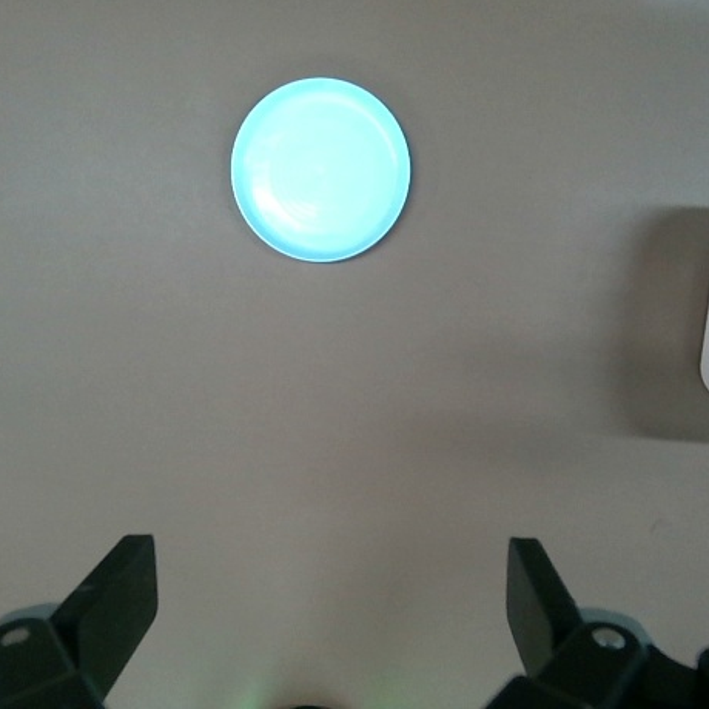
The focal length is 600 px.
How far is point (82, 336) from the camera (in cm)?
65.7
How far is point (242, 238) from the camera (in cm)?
64.2
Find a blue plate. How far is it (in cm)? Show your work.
Location: (321, 165)
Endpoints: (320, 79), (320, 261)
Size in pixels = 261 - 79 = 182 px
Actual size: about 18.4 cm
Depth = focal length * actual size / size in pixels = 600 * 18.4 / 182 = 60.7 cm
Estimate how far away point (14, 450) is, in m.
0.675
